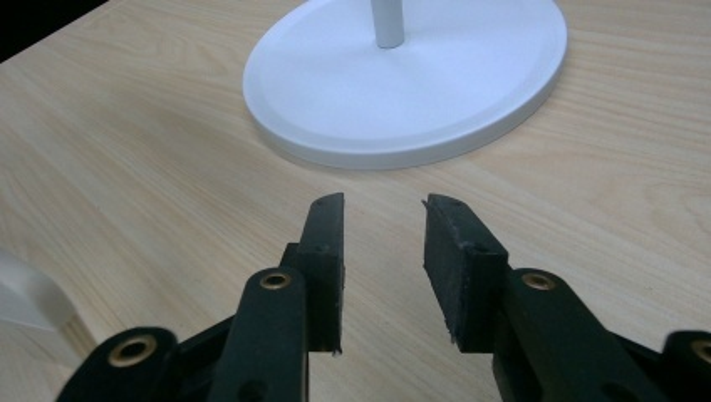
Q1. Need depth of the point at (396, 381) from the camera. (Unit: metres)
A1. It's roughly 0.131 metres from the lens.

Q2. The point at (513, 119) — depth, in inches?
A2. That's 7.3 inches.

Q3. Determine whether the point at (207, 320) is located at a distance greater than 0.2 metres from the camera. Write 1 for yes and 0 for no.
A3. 0

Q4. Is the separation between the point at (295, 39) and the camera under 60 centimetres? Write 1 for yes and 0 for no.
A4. 1

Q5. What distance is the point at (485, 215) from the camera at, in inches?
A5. The depth is 6.4 inches.

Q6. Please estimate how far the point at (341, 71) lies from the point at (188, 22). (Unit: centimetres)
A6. Somewhere around 21.8 centimetres.

